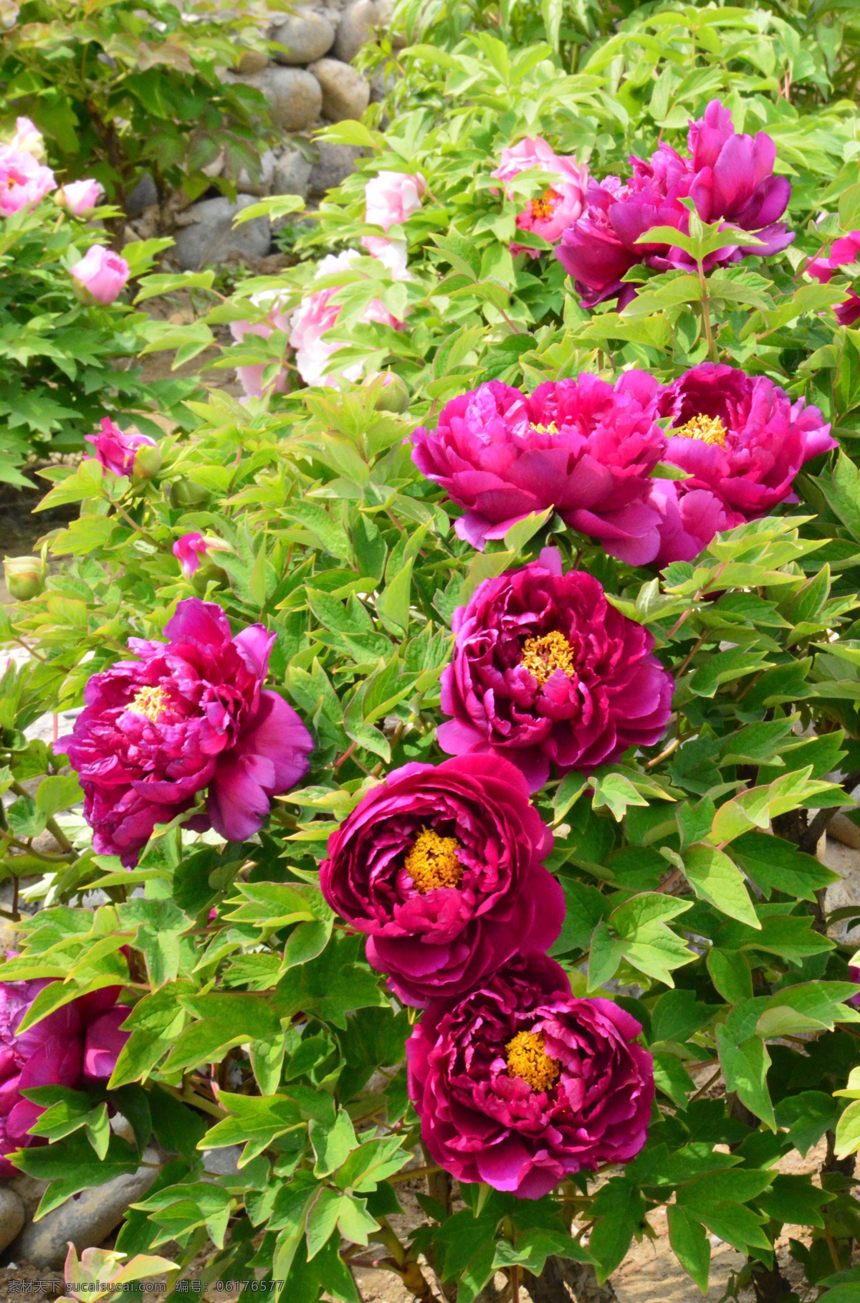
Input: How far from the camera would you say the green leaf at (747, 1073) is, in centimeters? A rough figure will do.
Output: 104 centimeters.
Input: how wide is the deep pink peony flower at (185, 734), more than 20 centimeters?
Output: No.
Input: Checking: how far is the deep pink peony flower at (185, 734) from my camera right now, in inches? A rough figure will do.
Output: 40 inches.
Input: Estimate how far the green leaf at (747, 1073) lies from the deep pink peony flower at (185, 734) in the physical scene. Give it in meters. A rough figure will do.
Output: 0.38 meters.
